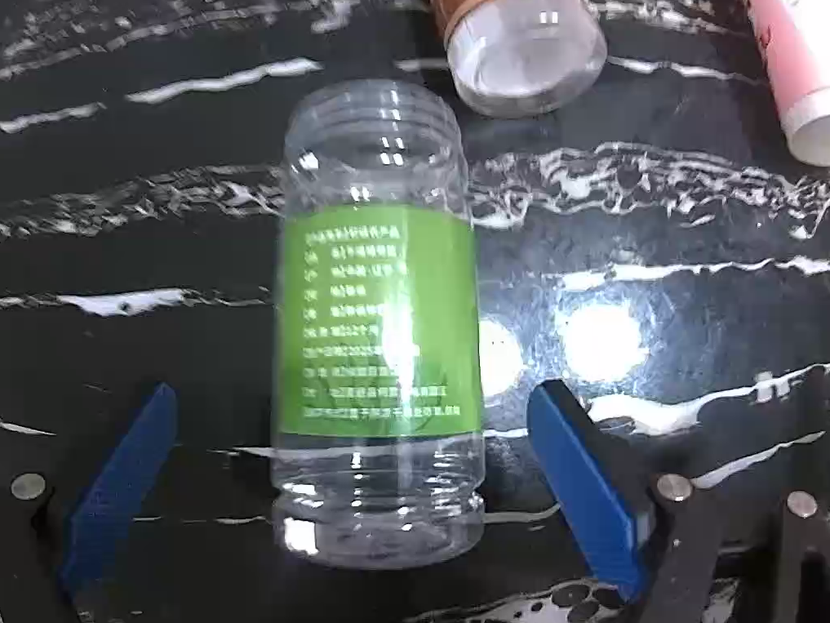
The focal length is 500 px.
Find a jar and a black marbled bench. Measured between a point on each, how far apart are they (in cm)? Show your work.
Jar: at (378, 321), depth ≈ 11.9 cm
Black marbled bench: at (119, 206), depth ≈ 20.1 cm
Offset across the image ≈ 11.3 cm
Depth offset = 20.1 − 11.9 = 8.2 cm
Total distance = √(offset across the image² + depth offset²) = √(11.3² + 8.2²) = 14.0 cm
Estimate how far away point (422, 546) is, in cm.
10.5
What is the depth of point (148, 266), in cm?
19.1
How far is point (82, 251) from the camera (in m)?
0.196
